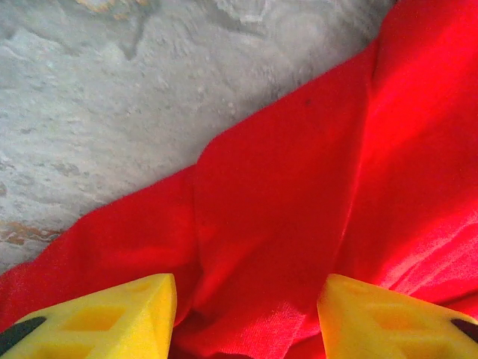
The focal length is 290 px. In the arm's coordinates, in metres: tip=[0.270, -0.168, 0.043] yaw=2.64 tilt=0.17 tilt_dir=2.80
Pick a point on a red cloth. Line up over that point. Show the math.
Red cloth: at (349, 179)
Going straight down, the gripper lands at: (246, 290)
Gap right in the image: about 0.033 m
Gap up in the image: about 0.034 m
Image right, in the arm's axes = (cos(yaw), sin(yaw)) = (cos(2.64), sin(2.64)) = (-0.877, 0.481)
Image up, in the arm's axes = (-sin(yaw), cos(yaw)) = (-0.481, -0.877)
Move = gap right * image right + gap up * image up = 0.033 * (-0.877, 0.481) + 0.034 * (-0.481, -0.877) = (-0.045, -0.014) m
New position = tip + move = (0.270, -0.168) + (-0.045, -0.014) = (0.225, -0.182) m
Distance to move = sqrt((-0.045)^2 + (-0.014)^2) = 0.047 m
Lined up already (within 0.02 m)? 0.047 >= 0.02, so no
